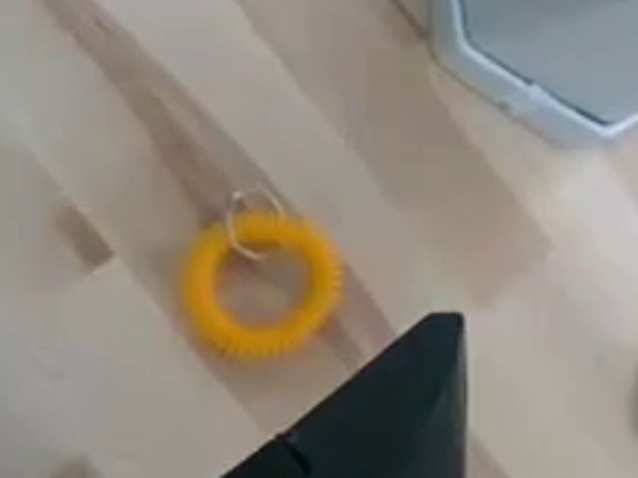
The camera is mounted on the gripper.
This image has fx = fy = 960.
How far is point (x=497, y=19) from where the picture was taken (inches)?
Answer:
about 13.4 inches
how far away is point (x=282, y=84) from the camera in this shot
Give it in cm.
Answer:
about 35.9 centimetres
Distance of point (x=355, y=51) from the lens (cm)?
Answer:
about 37.1 centimetres
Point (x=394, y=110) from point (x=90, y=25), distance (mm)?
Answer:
about 109 millimetres
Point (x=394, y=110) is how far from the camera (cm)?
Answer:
about 36.9 centimetres
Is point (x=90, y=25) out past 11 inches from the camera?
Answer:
yes
